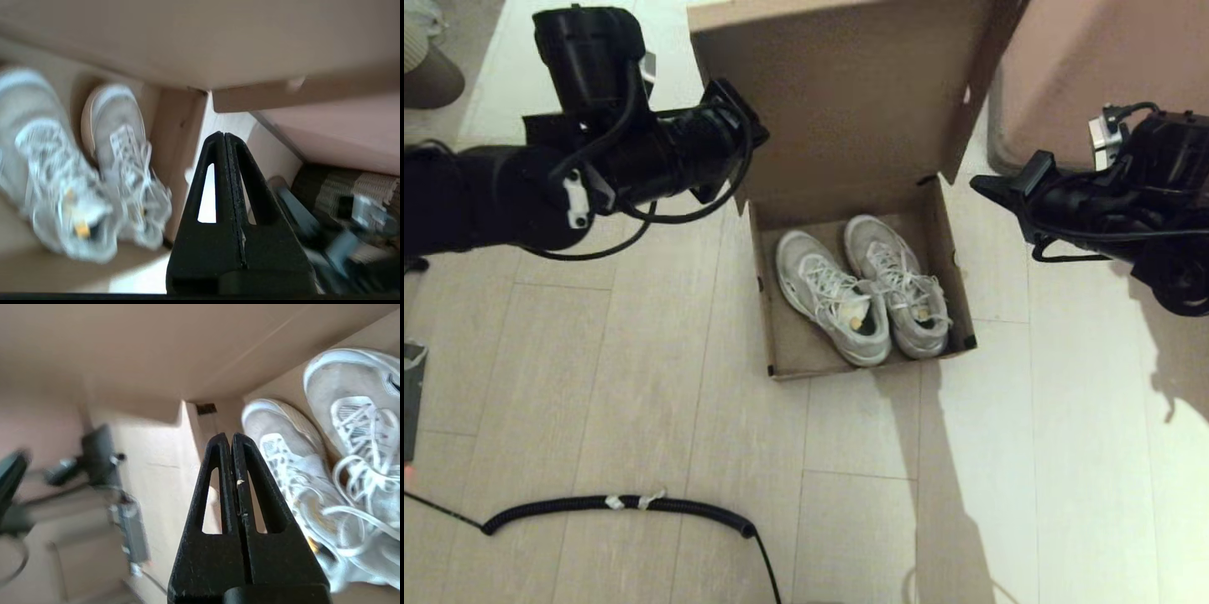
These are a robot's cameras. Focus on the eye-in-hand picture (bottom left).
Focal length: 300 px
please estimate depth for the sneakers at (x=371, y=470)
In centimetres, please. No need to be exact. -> 29 cm
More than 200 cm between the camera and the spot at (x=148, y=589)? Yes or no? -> No
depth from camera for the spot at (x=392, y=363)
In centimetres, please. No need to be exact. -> 25 cm
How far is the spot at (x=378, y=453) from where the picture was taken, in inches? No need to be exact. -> 11 in
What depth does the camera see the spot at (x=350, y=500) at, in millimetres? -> 324 mm
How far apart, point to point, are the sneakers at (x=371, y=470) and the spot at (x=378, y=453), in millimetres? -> 19 mm
